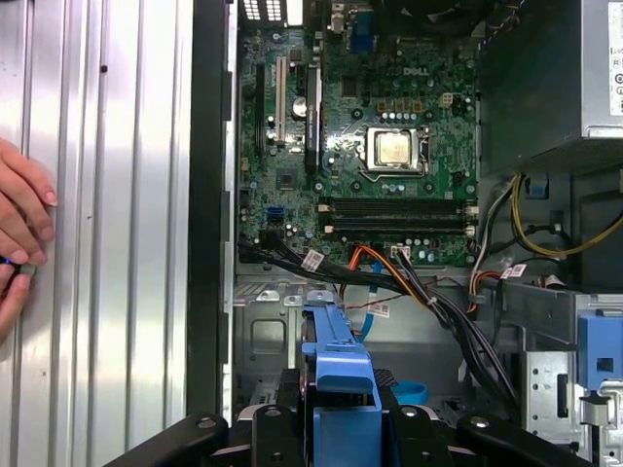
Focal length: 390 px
Query: distance camera the point at 104,92
Tell me briefly.
Result: It's roughly 16.5 in from the lens.
Query: distance camera the point at 46,376
Tell me briefly.
Result: It's roughly 16.0 in from the lens.
Query: distance camera the point at 260,44
Tell me briefly.
Result: It's roughly 15.8 in from the lens.
Query: distance camera the point at 564,244
Tell me briefly.
Result: It's roughly 16.1 in from the lens.
Query: distance camera the point at 180,221
Tell me briefly.
Result: It's roughly 16.4 in from the lens.
Query: distance camera the point at 229,362
Tell me briefly.
Result: It's roughly 9.6 in from the lens.
